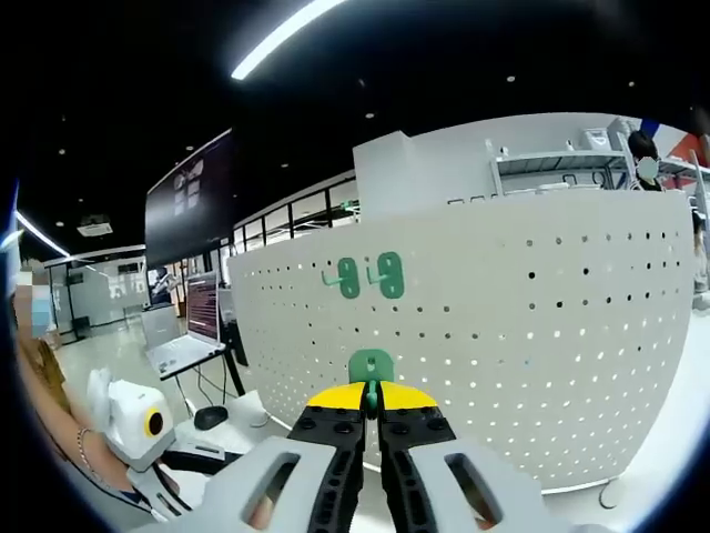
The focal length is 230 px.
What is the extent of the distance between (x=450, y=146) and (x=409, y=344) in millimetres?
2817

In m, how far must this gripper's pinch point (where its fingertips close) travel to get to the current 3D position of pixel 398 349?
0.11

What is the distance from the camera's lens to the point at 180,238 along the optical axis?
0.59 metres

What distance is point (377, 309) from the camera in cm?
24.0

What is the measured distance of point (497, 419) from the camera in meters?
0.18

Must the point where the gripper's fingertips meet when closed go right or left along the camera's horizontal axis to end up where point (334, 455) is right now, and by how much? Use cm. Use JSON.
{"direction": "left", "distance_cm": 2.1}

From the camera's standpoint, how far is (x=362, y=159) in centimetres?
279.4

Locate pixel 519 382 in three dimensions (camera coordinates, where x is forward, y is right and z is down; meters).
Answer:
(0.167, 0.141, 0.102)

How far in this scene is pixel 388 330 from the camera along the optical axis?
236 mm

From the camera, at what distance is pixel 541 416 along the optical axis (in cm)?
15.3

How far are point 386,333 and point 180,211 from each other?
78.6cm

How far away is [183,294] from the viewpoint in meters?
3.28

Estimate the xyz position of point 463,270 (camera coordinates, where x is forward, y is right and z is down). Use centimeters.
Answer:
(18.9, 8.1, -0.2)

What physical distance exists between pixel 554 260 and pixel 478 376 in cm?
12.6

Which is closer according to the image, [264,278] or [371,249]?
[371,249]

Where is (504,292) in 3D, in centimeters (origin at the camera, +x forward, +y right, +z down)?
(17.2, 11.3, 1.7)

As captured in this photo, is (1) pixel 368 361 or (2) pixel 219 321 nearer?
(1) pixel 368 361

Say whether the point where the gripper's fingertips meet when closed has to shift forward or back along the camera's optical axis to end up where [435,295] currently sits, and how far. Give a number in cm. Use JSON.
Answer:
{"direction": "forward", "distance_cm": 7.8}

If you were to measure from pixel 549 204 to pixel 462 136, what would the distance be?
281.8cm

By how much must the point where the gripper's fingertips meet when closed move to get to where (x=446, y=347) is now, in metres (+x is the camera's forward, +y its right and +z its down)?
(0.077, 0.062, 0.015)

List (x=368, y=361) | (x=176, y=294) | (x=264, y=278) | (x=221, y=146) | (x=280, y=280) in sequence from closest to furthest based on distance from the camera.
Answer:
(x=368, y=361) → (x=280, y=280) → (x=264, y=278) → (x=221, y=146) → (x=176, y=294)

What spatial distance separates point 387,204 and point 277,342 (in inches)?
100.42

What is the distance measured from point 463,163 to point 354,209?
1.77 m

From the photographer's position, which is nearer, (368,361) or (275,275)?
(368,361)

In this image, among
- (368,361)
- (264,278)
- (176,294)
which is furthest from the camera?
(176,294)

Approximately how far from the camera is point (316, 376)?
312mm

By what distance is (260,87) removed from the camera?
161.7cm
